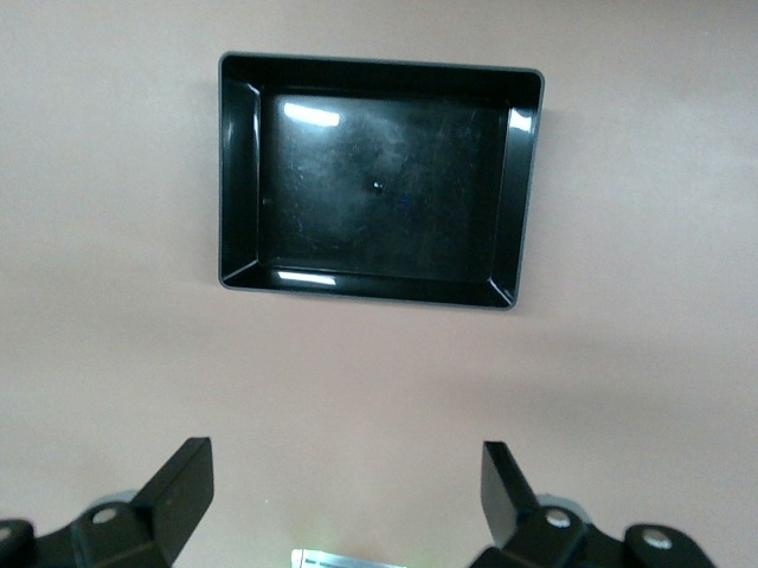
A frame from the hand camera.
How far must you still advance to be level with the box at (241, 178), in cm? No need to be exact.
approximately 39 centimetres

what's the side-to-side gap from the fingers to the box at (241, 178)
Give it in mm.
left: 151 millimetres

